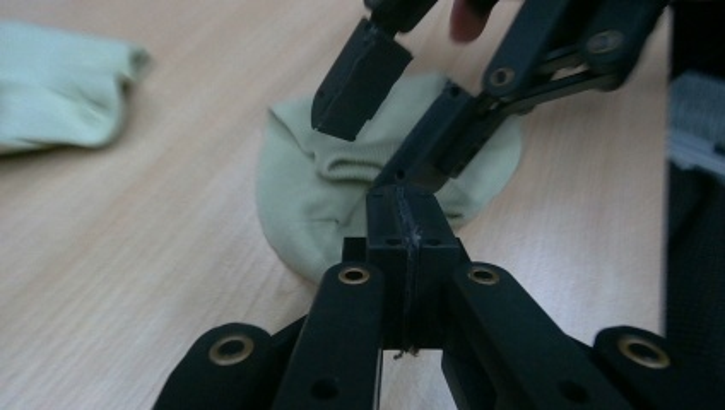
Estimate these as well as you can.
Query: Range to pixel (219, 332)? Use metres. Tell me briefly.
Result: The camera is separated from pixel (219, 332) by 0.06 m.
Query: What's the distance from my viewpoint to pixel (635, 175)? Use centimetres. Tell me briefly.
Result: In this image, the depth of pixel (635, 175) is roughly 17 cm.
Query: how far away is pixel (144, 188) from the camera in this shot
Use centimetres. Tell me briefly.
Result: Relative to the camera, pixel (144, 188) sits at a depth of 15 cm.
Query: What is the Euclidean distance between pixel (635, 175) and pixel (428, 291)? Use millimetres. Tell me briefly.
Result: The vector from pixel (635, 175) to pixel (428, 291) has a length of 152 mm.
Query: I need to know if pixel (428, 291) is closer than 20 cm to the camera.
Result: Yep.
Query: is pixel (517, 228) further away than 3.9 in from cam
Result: Yep.
